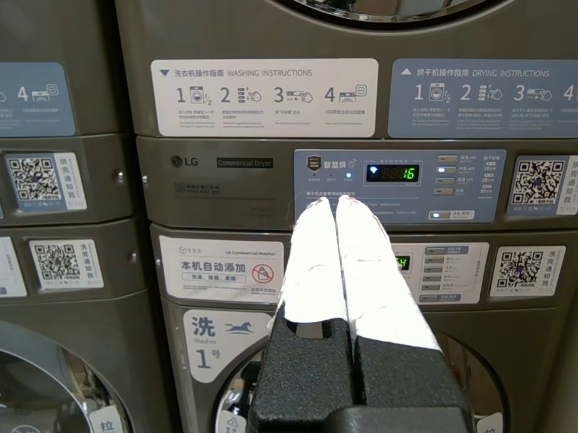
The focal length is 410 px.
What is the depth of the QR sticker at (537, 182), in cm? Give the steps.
True span ~ 6.7 cm
Endpoints: (513, 182), (560, 182)
Apparent span = 560 - 513 = 47 px
Distance from the camera = focal length * true span / apparent span = 410 * 6.7 / 47 = 58.4 cm
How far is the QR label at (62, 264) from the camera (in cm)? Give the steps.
True span ~ 9.8 cm
Endpoints: (35, 265), (99, 263)
Apparent span = sqrt((99 - 35)**2 + (265 - 263)**2) = 64 px
Distance from the camera = focal length * true span / apparent span = 410 * 9.8 / 64 = 62.8 cm
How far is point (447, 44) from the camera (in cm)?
48.4
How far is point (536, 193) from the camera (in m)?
0.56
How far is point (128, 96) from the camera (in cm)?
58.8
